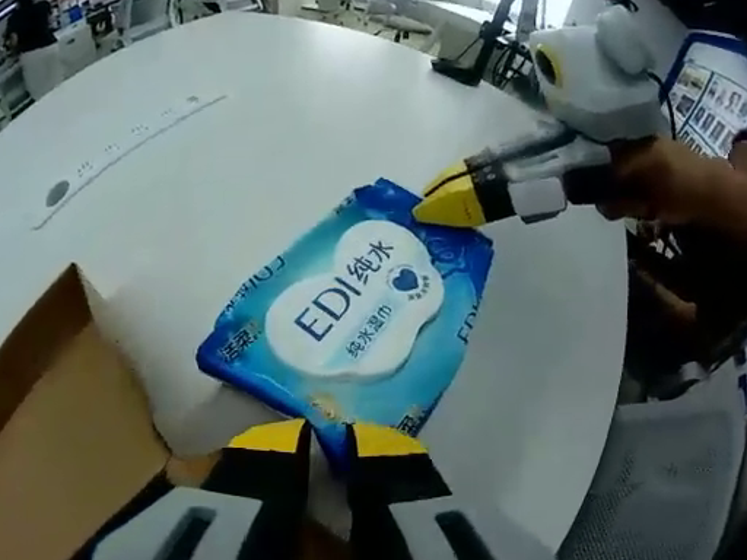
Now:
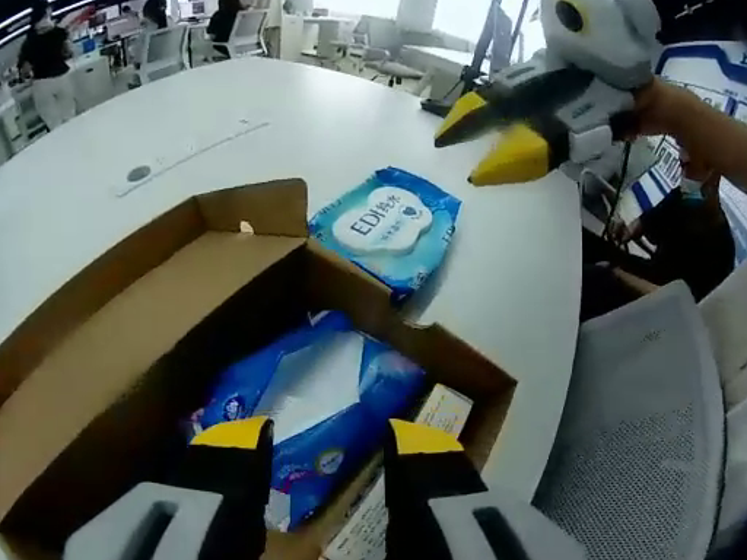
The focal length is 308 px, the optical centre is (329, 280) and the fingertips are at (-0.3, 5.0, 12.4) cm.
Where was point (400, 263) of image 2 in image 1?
[375, 399]
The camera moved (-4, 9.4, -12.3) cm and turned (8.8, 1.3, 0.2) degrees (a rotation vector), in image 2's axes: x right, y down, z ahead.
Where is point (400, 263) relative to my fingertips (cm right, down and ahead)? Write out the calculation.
Same point in image 1: (375, 399)
Lens distortion: small
Corrected for the turn = (375, 399) rotated by (-8.8, -1.3, -0.2) degrees = (372, 457)
Parallax in y = 457 - 263 = 194 px
Pixels from centre = 457 - 280 = 177 px
Depth = (focal length * move down - pixels from centre * move ahead) / parallax = (308 * 9.4 - 177 * (-12.3)) / 194 = (2895.2 - (-2177.1)) / 194 = 5072.3 / 194 = 26.1 cm
Right of the camera = (x - centre x) * depth / focal length = (400 - 329) * 26.1 / 308 = 6.0 cm
Down from the camera = (y - centre y) * depth / focal length = (263 - 280) * 26.1 / 308 = -1.4 cm
From the fingertips = (right, down, depth) - fingertips = (6.0, -1.4, 26.1) - (-0.3, 5.0, 12.4) = (6.3, -6.4, 13.7) cm
Is that point where the fingertips would close? no
